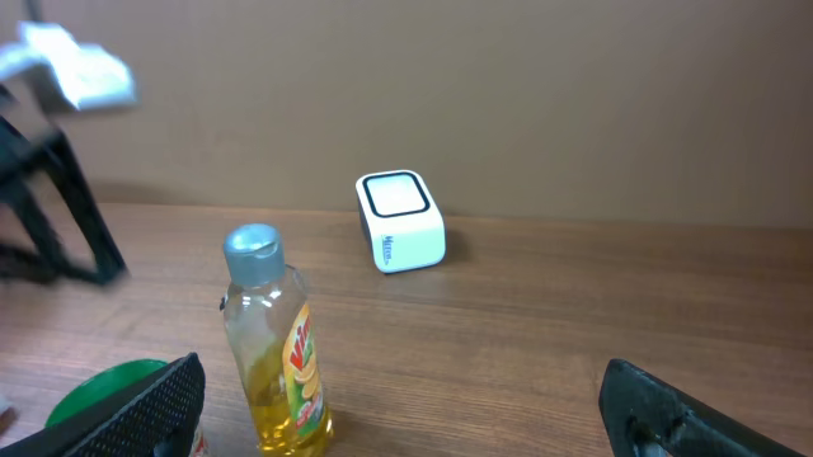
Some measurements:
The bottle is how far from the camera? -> 23 cm
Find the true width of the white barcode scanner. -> 9 cm
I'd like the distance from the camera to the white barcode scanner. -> 48 cm
